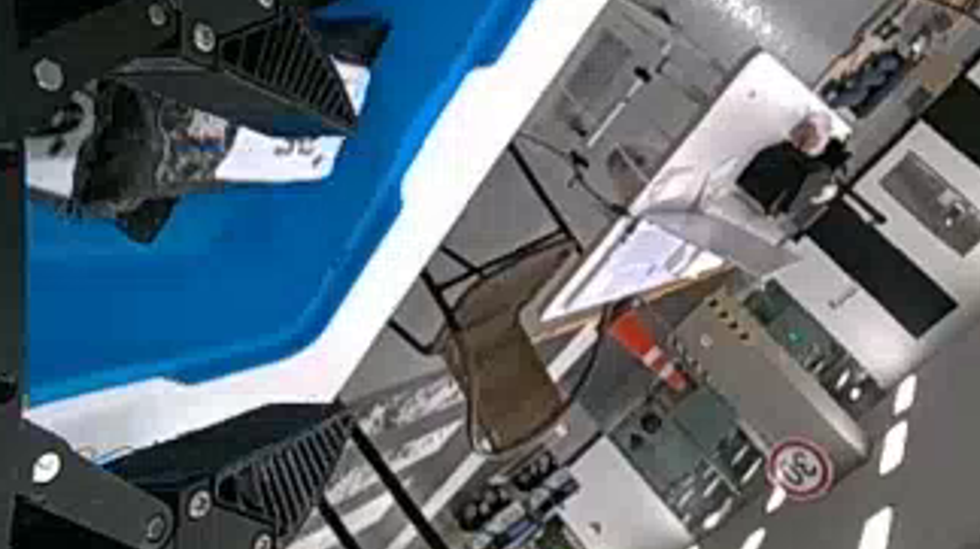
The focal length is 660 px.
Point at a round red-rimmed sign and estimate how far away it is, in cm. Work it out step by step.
Pixel: (802, 471)
Endpoints: (769, 468), (832, 468)
Span in the image = 832 − 769 = 63 px
True span ≈ 44.2 cm
Distance = focal length × true span / span in the image = 660 × 44.2 / 63 = 463.0 cm
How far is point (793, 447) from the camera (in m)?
4.70
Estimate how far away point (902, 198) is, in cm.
882.3
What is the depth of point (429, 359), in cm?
316.4
